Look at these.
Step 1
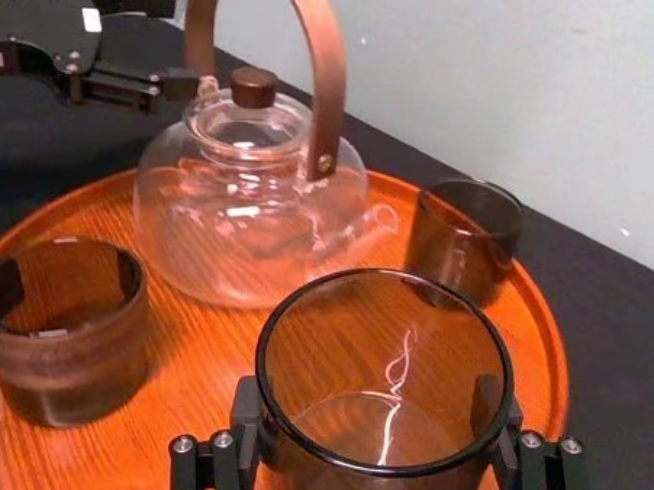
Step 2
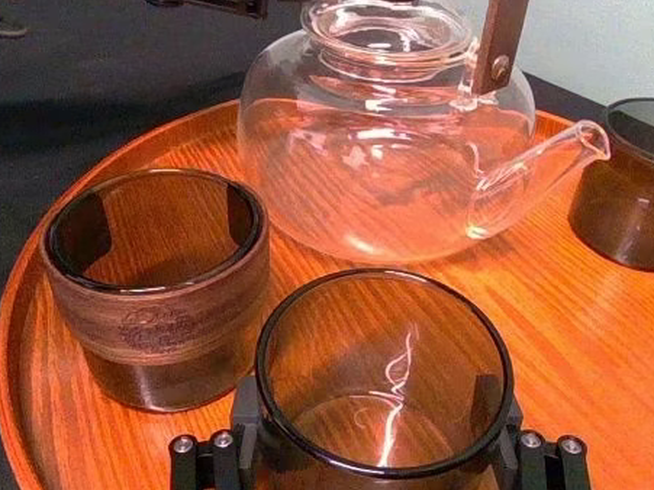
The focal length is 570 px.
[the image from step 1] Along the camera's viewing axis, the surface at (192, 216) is 31 cm out.
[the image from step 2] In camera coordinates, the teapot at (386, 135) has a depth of 22 cm.
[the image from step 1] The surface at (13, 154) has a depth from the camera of 47 cm.
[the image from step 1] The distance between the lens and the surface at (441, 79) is 51 cm.
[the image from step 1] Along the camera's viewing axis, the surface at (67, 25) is 32 cm out.
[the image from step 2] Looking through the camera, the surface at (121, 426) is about 20 cm away.
